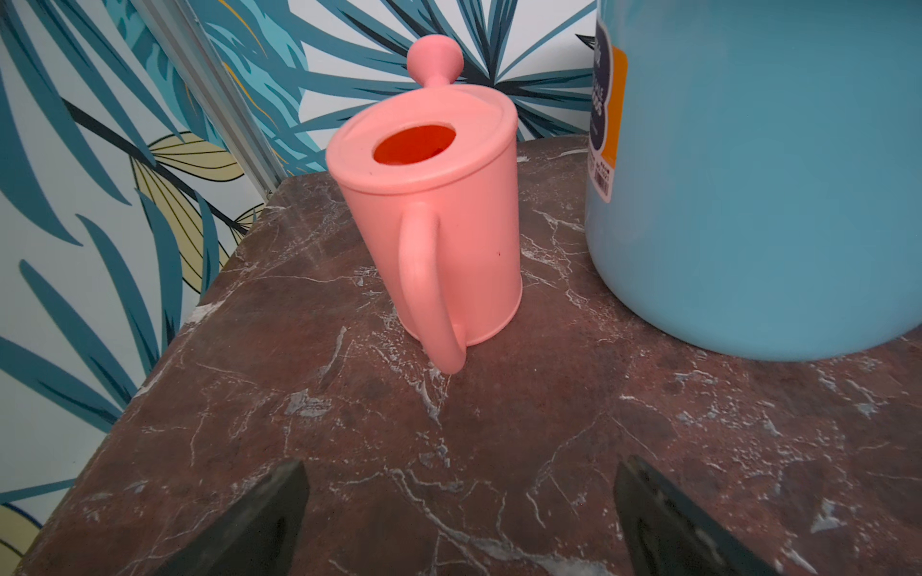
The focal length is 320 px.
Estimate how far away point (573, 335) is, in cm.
20.7
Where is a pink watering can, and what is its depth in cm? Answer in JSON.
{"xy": [430, 190], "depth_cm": 13.2}
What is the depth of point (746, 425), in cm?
16.0
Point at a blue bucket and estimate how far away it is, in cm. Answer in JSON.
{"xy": [754, 186], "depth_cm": 10.7}
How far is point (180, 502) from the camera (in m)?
0.181
